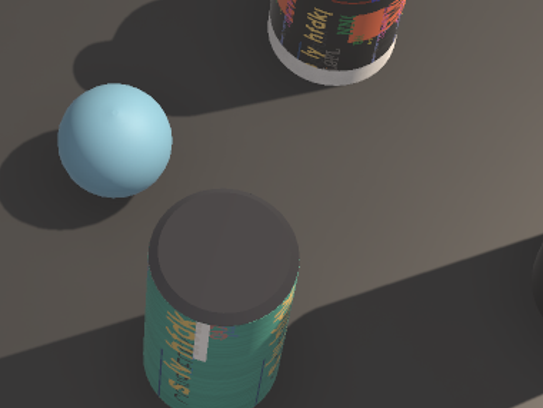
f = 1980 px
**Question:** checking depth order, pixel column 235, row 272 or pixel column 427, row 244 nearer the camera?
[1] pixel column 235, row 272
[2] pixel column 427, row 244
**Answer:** 1

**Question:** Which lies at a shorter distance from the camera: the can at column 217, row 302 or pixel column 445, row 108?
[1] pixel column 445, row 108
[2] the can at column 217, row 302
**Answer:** 2

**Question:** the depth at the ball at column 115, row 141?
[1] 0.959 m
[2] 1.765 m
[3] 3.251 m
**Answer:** 1

